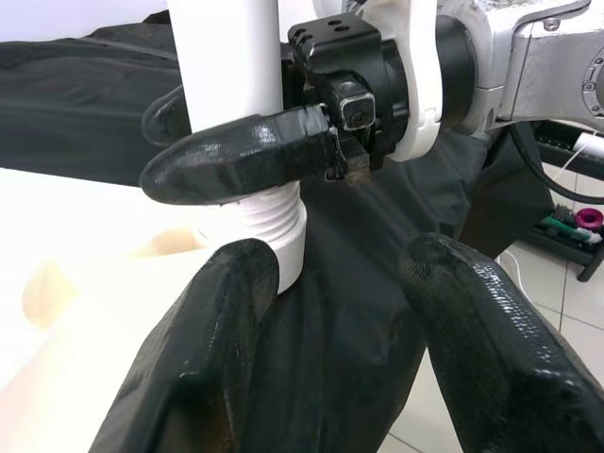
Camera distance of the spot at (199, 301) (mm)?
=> I'd say 67 millimetres.
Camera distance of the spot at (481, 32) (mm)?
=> I'd say 146 millimetres.
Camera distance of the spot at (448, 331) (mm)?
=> I'd say 74 millimetres.
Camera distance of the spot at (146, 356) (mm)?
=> I'd say 61 millimetres.
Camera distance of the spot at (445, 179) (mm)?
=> I'd say 313 millimetres.
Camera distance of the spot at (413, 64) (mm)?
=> I'd say 136 millimetres.
